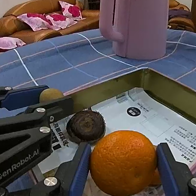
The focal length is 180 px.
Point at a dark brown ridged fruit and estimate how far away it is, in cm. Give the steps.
Location: (85, 126)
Edge pixels: (66, 126), (105, 126)
Span in pixels = 105 - 66 = 39 px
Real span ≈ 4.4 cm
Distance from the camera = focal length × real span / span in pixels = 180 × 4.4 / 39 = 20.3 cm
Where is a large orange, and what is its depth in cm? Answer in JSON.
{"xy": [122, 164], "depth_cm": 10.1}
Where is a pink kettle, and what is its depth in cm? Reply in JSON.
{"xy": [135, 13], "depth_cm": 35.7}
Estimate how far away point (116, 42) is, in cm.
39.3
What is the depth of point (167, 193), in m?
0.08
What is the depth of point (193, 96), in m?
0.21
